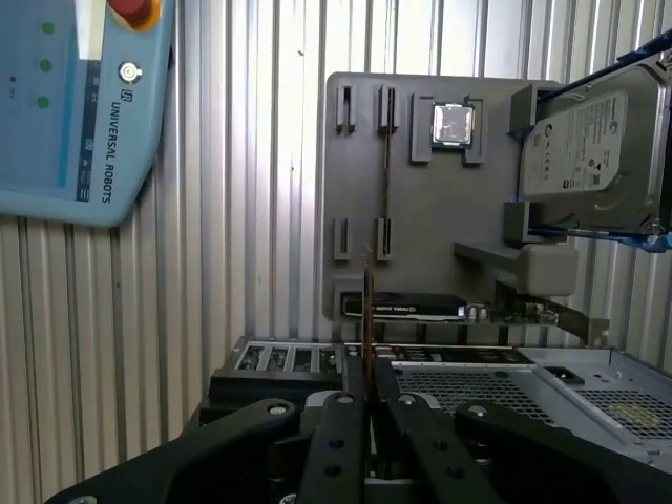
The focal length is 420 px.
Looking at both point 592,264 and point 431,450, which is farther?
point 592,264

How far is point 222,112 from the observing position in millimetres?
356

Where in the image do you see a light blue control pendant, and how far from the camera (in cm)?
[74,105], 32.3 cm

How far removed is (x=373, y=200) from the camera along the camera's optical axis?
362 mm

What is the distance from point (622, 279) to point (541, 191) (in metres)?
0.145

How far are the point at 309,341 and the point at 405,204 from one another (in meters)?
0.150

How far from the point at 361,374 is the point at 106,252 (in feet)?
1.008

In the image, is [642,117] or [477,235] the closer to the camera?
[642,117]

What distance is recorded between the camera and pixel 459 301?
315 mm

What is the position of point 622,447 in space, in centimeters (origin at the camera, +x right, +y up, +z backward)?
(15.6, -10.4, -22.4)

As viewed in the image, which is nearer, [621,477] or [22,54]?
[621,477]

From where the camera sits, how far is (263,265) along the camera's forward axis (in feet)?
1.222

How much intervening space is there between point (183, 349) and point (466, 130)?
31.6 centimetres

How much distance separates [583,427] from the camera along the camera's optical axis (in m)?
0.244

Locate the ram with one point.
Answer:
[369,316]

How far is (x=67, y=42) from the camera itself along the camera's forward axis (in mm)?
317

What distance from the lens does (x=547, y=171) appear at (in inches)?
12.58

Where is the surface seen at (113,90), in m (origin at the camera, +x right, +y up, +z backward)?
(-0.173, 0.129, -0.319)

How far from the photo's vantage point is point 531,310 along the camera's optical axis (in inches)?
12.69
